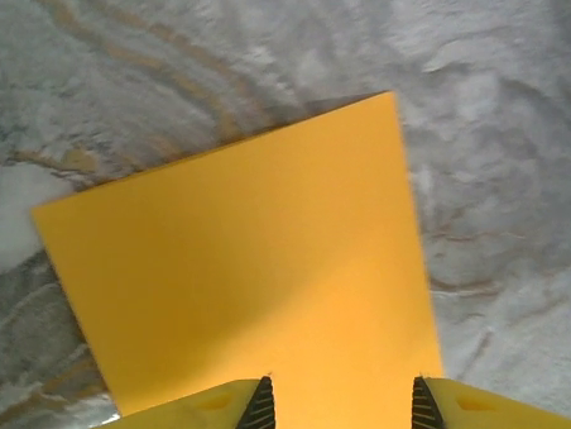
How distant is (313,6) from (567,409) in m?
0.22

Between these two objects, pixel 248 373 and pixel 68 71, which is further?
pixel 248 373

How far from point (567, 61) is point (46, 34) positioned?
0.613ft

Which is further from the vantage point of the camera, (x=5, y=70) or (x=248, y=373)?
(x=248, y=373)

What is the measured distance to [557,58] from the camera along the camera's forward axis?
185 millimetres

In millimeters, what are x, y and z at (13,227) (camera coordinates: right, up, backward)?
(-48, -2, -92)

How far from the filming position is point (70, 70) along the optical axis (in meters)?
0.09

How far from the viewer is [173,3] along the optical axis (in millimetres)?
103

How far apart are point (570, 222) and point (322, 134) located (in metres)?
0.14

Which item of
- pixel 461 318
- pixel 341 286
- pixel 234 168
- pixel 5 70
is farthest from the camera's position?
pixel 461 318

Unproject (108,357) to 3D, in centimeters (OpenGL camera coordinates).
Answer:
(-3.5, -2.9, -10.3)

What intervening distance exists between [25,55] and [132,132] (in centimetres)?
2.2

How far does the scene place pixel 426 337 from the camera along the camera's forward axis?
15.8 cm

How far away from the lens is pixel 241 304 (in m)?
0.12

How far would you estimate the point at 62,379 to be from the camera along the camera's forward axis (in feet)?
0.32

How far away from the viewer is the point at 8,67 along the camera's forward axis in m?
0.09

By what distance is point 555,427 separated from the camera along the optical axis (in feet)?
0.21

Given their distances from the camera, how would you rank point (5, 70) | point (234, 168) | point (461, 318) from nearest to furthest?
point (5, 70) < point (234, 168) < point (461, 318)

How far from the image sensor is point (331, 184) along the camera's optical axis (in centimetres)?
12.9

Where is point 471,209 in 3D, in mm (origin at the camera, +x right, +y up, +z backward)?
(64, 2, -164)

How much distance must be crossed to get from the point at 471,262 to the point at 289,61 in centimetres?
9.6

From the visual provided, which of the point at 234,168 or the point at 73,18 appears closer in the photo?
the point at 73,18

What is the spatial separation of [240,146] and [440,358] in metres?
0.10
